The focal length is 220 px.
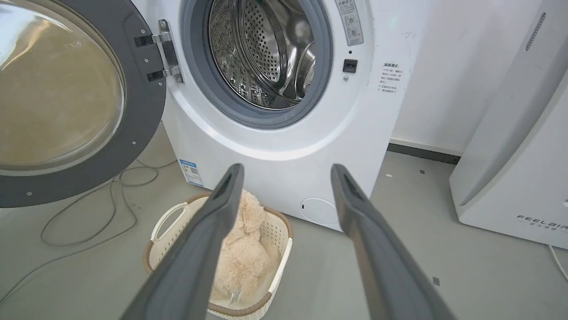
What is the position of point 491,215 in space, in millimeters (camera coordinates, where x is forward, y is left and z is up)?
(602, -598, -168)

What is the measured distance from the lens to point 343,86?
40.7 cm

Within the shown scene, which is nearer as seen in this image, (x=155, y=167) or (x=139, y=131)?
(x=139, y=131)

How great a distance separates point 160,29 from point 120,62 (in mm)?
126

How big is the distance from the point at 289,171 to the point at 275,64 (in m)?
0.465

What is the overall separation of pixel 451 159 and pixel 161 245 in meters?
1.069

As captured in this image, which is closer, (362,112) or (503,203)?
(362,112)

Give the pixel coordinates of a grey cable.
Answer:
(89, 213)

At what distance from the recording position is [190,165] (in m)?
0.728

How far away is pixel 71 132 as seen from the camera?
1.371 ft

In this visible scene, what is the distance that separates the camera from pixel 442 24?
2.161 ft

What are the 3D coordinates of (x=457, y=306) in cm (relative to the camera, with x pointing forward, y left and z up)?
(49.4, -41.5, -35.3)

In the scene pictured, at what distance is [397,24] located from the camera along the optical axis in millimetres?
307

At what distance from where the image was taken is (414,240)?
2.082ft

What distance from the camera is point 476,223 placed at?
642 millimetres

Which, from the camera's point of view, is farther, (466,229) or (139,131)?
(466,229)

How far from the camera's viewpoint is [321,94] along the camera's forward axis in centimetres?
43.6

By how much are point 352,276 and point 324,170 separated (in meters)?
0.293
